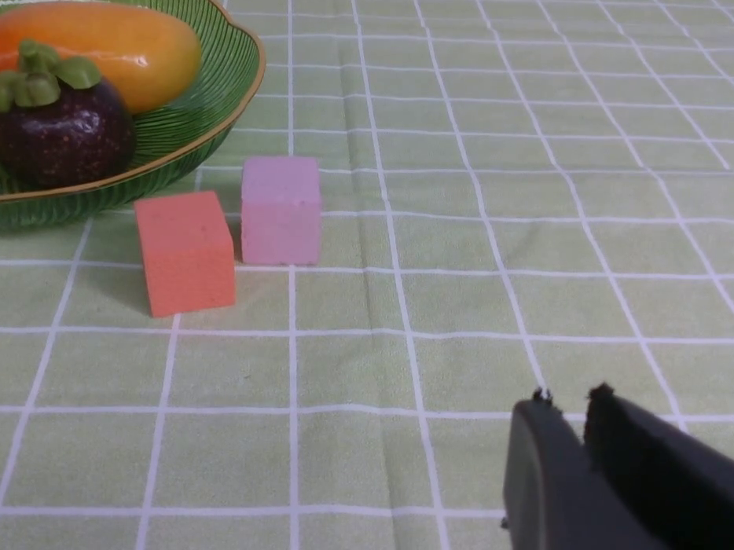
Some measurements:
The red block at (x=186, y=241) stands 3.5 centimetres high.
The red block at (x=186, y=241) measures 3.5 centimetres across.
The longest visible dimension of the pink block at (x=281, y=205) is 4.7 centimetres.
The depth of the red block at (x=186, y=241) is 27.7 centimetres.
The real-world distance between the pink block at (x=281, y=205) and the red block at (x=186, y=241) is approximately 4.5 centimetres.
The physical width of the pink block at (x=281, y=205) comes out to 3.3 centimetres.
